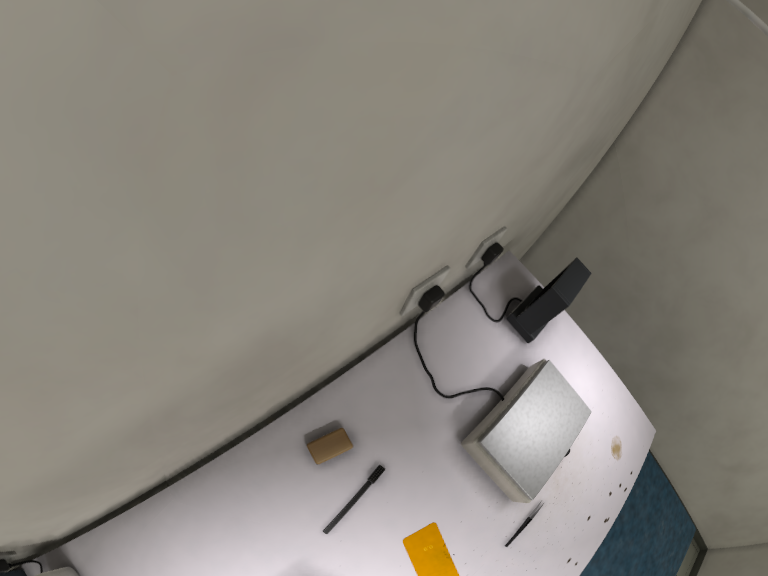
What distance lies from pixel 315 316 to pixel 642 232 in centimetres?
129.7

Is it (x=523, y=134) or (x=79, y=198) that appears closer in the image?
(x=79, y=198)

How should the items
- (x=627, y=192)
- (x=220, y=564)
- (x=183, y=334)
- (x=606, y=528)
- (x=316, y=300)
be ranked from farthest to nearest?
(x=627, y=192) → (x=606, y=528) → (x=220, y=564) → (x=316, y=300) → (x=183, y=334)

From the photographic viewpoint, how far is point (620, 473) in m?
0.516

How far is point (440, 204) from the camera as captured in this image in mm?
290

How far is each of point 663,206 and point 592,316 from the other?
2.194ft

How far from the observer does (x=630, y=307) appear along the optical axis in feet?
3.667

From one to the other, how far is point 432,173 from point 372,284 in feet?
0.473

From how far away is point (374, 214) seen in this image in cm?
22.4

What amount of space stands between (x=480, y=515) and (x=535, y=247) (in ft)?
4.242

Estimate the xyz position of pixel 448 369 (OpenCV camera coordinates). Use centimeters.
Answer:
(12.6, 15.9, 59.0)

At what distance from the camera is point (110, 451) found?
0.193 meters

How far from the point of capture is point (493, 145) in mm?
261

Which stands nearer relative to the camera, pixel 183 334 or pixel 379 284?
pixel 183 334

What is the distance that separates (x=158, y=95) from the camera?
68mm

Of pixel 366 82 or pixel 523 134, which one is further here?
pixel 523 134

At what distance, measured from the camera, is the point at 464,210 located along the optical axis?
0.350 meters

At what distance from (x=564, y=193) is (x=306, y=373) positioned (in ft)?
3.070

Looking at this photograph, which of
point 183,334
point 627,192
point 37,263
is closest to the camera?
point 37,263

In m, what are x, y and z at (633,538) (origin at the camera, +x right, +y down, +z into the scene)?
(0.684, 0.686, 0.460)

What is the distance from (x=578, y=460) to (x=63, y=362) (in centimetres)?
81.1

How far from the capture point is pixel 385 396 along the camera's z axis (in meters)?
0.541

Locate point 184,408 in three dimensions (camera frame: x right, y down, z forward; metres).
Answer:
(-0.193, 0.117, 0.246)
